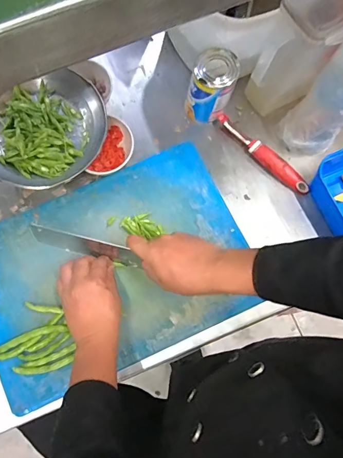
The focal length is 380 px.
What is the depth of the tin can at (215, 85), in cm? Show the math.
Edge pixels: (225, 48), (197, 122)
Physical size ≈ 13.3 cm
Apparent size = √((225 − 197)² + (122 − 48)²) = 79 px
Depth = focal length × physical size ÷ apparent size = 380 × 13.3 ÷ 79 = 64.0 cm
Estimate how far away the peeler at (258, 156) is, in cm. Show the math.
Edge pixels: (217, 115), (307, 193)
Physical size ≈ 20.8 cm
Apparent size = √((307 − 217)² + (193 − 115)²) = 119 px
Depth = focal length × physical size ÷ apparent size = 380 × 20.8 ÷ 119 = 66.4 cm
